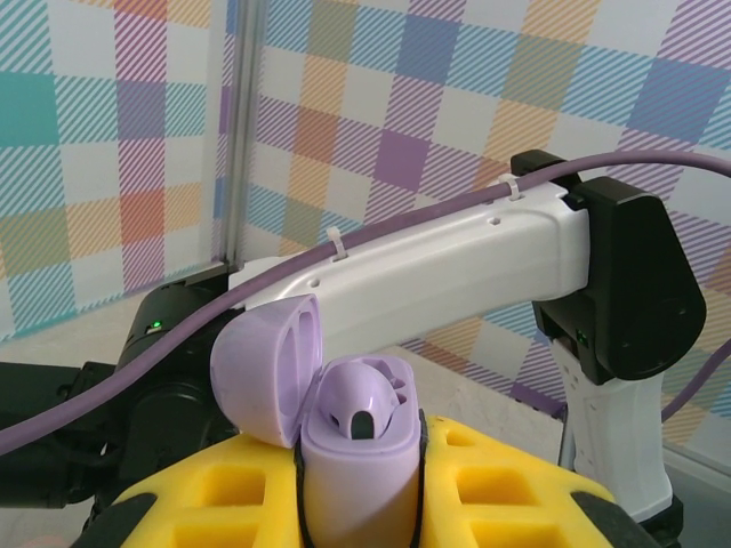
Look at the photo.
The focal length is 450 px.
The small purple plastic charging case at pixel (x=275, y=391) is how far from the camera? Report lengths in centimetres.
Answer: 6.6cm
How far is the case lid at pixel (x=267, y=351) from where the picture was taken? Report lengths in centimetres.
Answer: 6.8cm
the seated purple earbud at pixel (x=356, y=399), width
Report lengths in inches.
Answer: 0.5in
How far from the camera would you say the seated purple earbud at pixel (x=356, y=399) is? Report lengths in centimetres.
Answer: 7.1cm
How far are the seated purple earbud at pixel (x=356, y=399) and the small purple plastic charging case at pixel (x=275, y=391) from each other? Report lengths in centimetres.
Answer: 1.3cm
